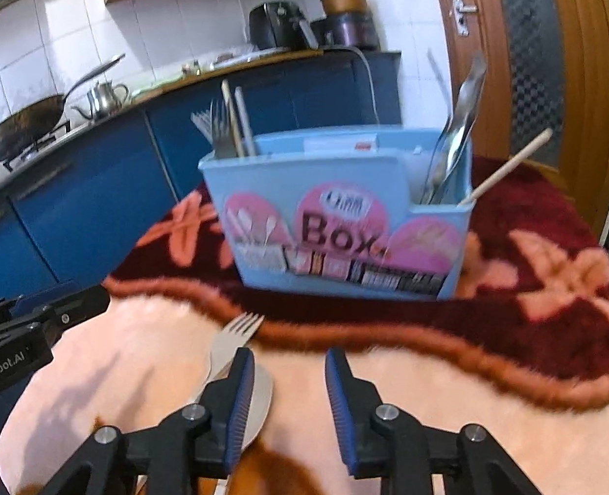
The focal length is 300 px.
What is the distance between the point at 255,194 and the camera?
0.202m

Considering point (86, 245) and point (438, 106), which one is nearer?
point (86, 245)

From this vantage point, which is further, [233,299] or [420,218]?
[233,299]

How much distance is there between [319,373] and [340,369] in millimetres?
82

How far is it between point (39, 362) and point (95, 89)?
1.117 metres

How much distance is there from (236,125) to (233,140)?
0.046 feet

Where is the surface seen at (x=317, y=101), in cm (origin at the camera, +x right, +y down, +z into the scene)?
(5.2, -53.1, 99.6)

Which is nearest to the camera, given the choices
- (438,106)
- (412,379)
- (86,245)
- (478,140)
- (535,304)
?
(412,379)

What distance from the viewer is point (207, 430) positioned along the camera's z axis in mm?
67

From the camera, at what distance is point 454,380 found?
0.152 metres

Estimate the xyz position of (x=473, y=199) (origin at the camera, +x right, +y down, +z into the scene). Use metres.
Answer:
(0.109, -0.033, 0.171)

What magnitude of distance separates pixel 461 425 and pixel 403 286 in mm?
109

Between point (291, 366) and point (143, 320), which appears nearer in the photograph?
point (291, 366)

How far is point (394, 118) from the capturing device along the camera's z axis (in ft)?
4.588

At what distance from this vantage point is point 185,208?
42.7 centimetres

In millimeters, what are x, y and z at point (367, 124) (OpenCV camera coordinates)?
(283, -553, 1247)

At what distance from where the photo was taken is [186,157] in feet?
2.368

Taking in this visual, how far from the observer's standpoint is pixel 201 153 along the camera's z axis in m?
0.750

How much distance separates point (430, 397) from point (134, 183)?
736mm

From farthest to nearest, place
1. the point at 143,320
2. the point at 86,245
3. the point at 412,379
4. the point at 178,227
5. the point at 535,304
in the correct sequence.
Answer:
the point at 86,245 > the point at 178,227 > the point at 143,320 > the point at 535,304 > the point at 412,379

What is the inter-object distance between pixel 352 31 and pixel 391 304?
1.391 meters

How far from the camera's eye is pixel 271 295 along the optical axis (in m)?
0.246

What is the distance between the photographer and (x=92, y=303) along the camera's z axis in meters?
0.146
